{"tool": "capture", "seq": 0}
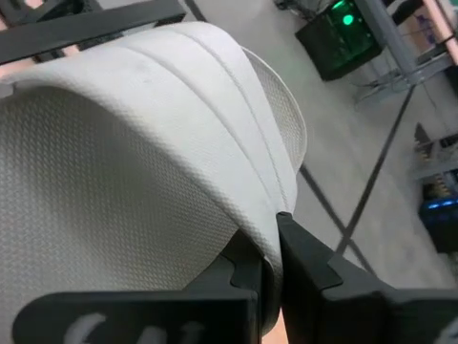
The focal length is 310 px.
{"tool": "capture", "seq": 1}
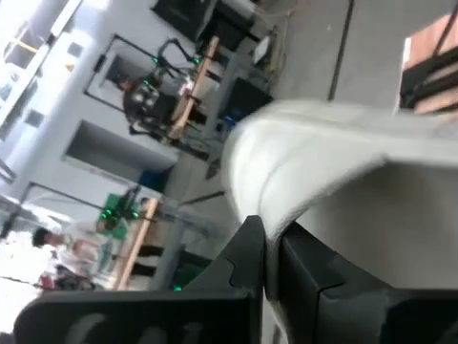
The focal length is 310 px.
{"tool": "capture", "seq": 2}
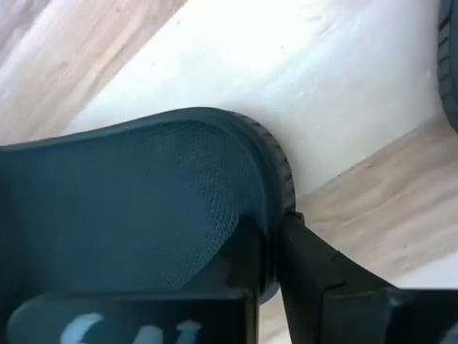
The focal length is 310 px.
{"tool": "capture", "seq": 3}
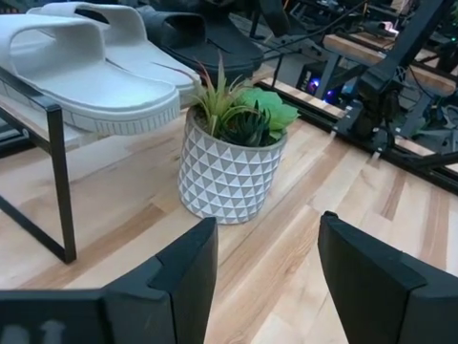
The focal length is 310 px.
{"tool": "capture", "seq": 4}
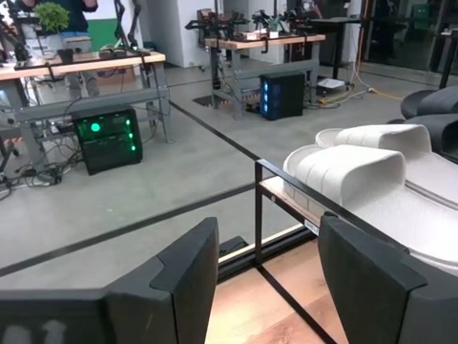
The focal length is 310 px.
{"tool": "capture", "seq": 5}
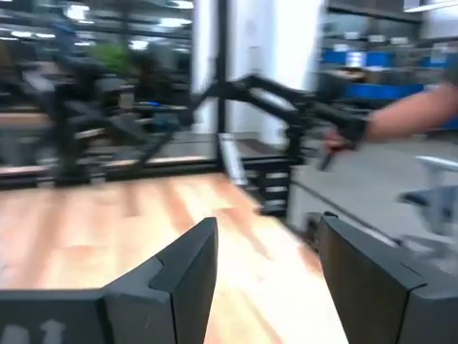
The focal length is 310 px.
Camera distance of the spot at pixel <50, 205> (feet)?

2.0 ft.

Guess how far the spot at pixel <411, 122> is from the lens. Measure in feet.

2.0 ft.

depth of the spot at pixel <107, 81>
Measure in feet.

1.9 ft.

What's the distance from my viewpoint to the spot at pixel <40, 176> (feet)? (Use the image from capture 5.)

2.4 ft.

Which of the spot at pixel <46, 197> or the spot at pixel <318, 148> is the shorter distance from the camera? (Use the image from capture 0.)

The spot at pixel <46, 197>.

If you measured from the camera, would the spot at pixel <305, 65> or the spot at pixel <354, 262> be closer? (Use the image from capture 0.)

The spot at pixel <354, 262>.

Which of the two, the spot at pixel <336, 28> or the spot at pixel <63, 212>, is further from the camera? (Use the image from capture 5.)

The spot at pixel <336, 28>.

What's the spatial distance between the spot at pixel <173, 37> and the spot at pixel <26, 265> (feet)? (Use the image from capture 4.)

16.4 ft.

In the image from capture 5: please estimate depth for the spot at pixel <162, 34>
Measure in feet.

13.5 ft.

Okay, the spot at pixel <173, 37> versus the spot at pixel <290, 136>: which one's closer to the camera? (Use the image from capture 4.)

The spot at pixel <290, 136>.

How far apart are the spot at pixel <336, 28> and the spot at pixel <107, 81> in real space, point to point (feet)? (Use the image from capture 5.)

16.5 ft.

